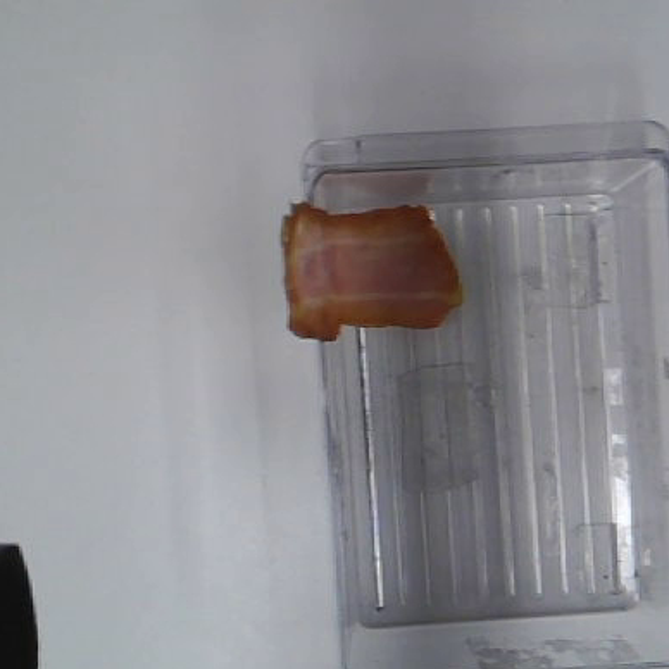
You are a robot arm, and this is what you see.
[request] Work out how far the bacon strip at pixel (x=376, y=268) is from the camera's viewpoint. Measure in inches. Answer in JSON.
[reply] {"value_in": 13.5}
